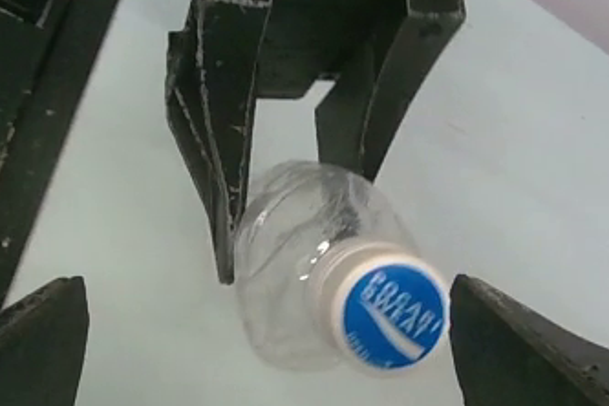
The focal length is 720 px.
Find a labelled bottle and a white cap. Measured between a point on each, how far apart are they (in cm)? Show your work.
Labelled bottle: pixel (333, 284), depth ~ 17.1 cm
White cap: pixel (379, 299), depth ~ 16.5 cm
Offset in the image plane ~ 1.0 cm
Depth offset = 17.1 - 16.5 = 0.6 cm
Straight-line distance = sqrt(offset in the image plane**2 + depth offset**2) = sqrt(1.0**2 + 0.6**2) = 1.2 cm
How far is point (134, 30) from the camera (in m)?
0.499
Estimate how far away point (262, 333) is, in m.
0.225
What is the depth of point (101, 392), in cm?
39.1
